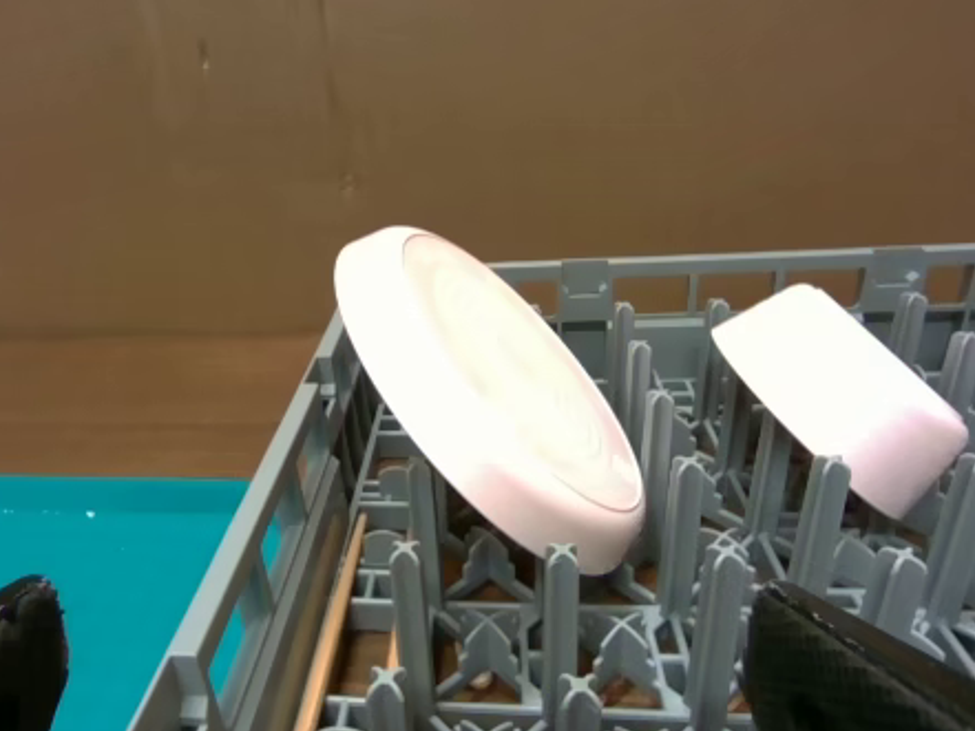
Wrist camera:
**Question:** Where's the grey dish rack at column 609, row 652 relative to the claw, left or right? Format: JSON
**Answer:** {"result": "right"}

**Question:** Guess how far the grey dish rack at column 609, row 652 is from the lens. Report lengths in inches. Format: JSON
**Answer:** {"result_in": 11.0}

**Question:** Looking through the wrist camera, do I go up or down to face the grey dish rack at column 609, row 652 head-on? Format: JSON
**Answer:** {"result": "down"}

